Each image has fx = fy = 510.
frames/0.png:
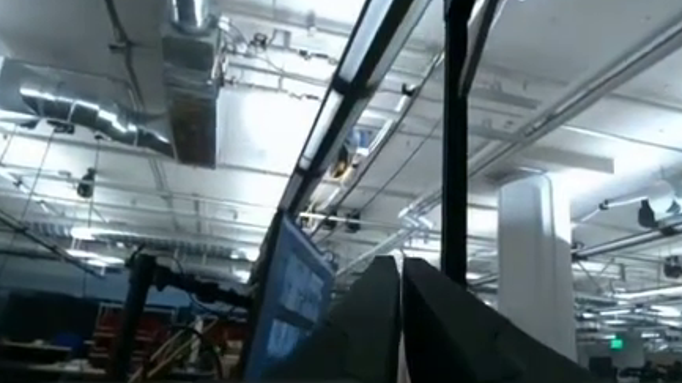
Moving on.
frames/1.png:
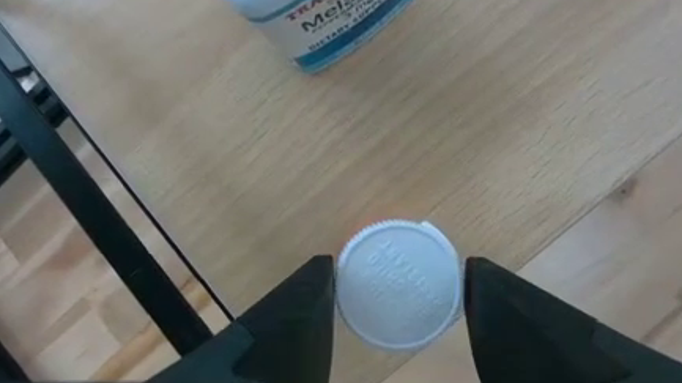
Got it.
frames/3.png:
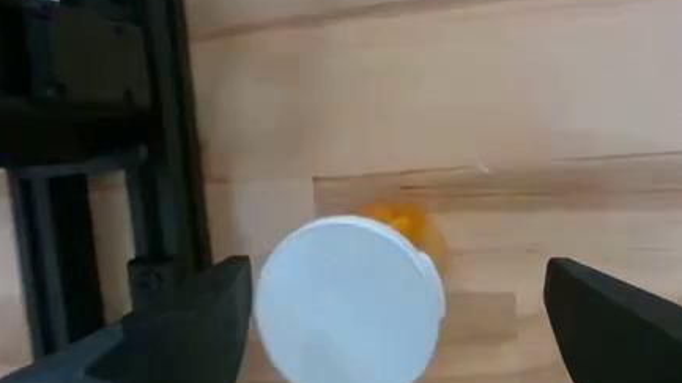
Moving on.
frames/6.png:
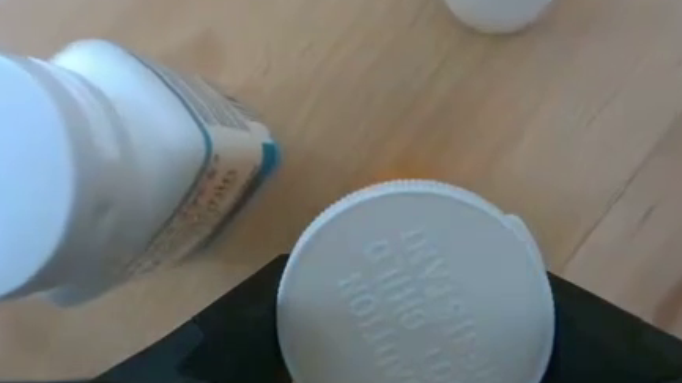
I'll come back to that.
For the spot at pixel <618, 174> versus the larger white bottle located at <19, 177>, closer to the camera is the larger white bottle located at <19, 177>.
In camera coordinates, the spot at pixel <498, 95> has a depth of 0.5 feet.
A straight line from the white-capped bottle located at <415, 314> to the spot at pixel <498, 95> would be 0.3 feet long.
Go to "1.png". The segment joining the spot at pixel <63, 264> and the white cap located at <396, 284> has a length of 1.0 feet.
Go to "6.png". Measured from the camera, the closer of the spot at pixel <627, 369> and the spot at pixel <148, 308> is the spot at pixel <627, 369>.
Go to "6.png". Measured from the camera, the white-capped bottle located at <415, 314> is 0.3 feet away.
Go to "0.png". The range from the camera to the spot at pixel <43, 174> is 14.7 feet.
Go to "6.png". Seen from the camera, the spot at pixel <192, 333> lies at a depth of 0.2 feet.
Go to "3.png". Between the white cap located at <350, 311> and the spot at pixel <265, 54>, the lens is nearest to the white cap located at <350, 311>.
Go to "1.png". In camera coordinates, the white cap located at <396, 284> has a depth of 0.3 feet.
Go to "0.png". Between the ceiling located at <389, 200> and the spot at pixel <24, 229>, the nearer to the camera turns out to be the ceiling located at <389, 200>.
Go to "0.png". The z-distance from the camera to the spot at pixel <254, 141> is 11.5 feet.
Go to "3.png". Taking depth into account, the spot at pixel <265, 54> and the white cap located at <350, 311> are 0.4 feet apart.
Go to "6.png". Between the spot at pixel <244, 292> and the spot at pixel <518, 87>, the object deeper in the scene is the spot at pixel <518, 87>.
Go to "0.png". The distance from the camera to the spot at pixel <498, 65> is 8.5 feet.
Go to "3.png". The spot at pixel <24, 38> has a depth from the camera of 0.4 feet.
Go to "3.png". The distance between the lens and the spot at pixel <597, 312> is 0.3 feet.
